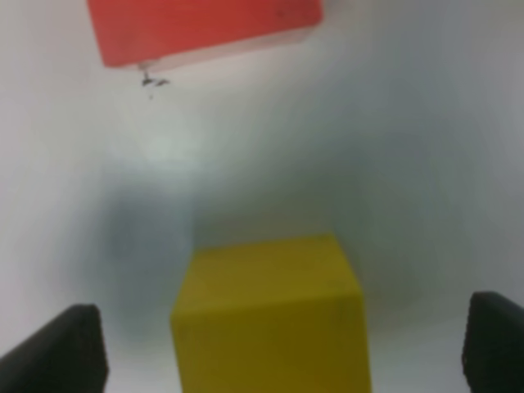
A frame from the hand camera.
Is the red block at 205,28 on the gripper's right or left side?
Left.

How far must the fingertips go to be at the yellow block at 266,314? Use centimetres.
2 centimeters.

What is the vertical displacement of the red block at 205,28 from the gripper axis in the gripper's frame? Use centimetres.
Up 7 centimeters.

